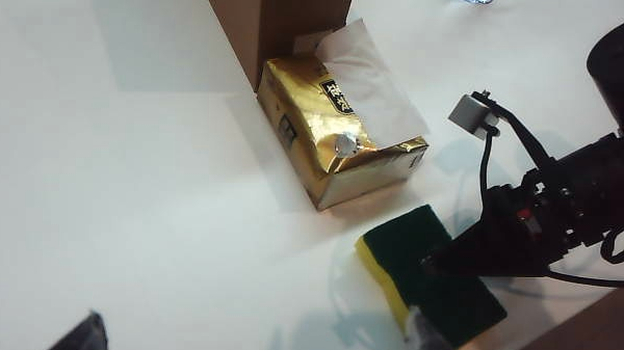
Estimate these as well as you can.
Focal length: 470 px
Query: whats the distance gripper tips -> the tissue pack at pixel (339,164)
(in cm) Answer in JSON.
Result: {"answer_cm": 28.1}
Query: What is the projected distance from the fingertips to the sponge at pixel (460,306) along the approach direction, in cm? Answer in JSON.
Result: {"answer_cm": 18.5}
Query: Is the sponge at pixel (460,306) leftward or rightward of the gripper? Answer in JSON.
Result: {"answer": "right"}
